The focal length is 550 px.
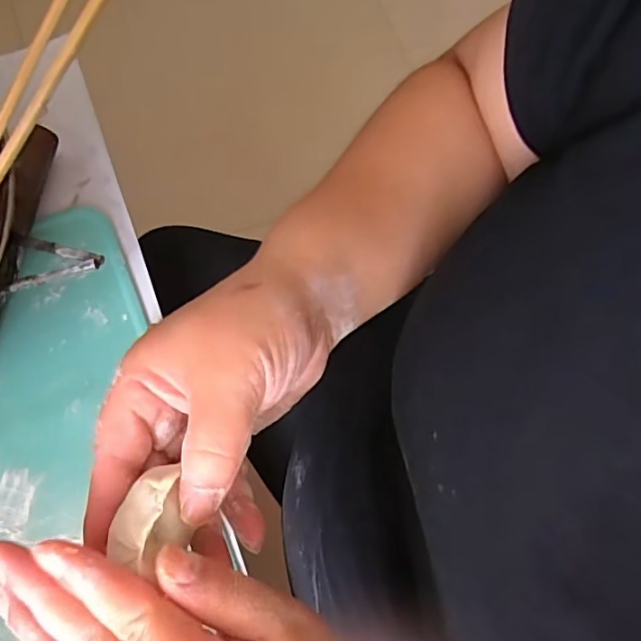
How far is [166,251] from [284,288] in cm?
37.4

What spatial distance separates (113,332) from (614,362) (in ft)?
1.113

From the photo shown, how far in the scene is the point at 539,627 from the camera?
17.1 centimetres

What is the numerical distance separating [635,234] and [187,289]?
433mm

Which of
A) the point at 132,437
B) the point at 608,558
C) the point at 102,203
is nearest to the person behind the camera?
the point at 608,558

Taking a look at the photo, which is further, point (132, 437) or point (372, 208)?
point (372, 208)

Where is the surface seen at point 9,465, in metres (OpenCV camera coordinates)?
(-0.226, 0.104, 0.357)

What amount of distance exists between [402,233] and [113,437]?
0.536 feet

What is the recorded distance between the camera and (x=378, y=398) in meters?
0.345

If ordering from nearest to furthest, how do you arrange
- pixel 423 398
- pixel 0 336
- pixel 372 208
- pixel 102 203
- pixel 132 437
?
pixel 132 437 < pixel 423 398 < pixel 372 208 < pixel 0 336 < pixel 102 203

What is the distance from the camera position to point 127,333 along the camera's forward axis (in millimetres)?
409

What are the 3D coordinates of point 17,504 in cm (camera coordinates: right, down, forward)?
(-21.6, 13.0, 34.9)

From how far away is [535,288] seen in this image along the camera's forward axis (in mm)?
199

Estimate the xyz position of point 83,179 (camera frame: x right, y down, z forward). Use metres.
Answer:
(-0.205, -0.120, 0.459)

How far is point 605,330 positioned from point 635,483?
0.148ft

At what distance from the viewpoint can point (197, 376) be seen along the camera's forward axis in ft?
0.610

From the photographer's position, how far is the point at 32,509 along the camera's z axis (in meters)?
0.348

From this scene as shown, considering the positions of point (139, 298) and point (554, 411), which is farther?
point (139, 298)

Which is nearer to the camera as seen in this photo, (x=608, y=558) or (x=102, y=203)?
(x=608, y=558)

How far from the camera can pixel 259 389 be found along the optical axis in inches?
7.51

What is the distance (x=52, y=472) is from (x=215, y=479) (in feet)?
0.806

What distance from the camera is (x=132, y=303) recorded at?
1.377 ft

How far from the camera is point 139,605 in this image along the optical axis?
0.153m
